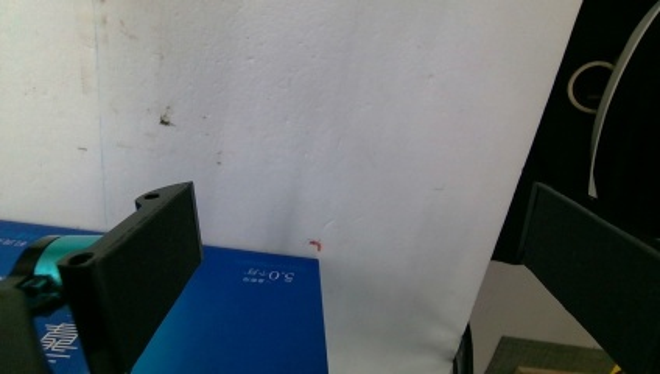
Query: How far away from the viewer does the spot at pixel (456,187) sit in inches?
Result: 10.0
Query: So how far is the spot at pixel (246,273) from the blue box seen at (235,320) in inches?
Result: 1.7
Query: Checking: how far is the blue box seen at (235,320) from my camera right now in inches?
Result: 7.3
Query: Please tell me the depth of the spot at pixel (109,156) as seen from the camera. In inches, please.
Result: 8.8
